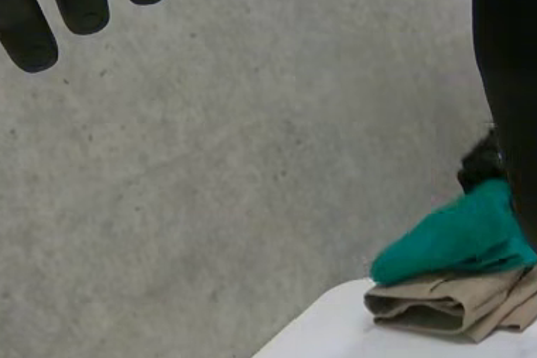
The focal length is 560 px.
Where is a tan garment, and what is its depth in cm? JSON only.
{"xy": [471, 304], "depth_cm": 53.7}
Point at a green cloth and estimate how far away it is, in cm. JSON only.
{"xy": [474, 234], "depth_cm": 55.1}
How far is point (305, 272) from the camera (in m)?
0.914
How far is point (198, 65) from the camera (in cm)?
84.9
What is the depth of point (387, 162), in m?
1.148
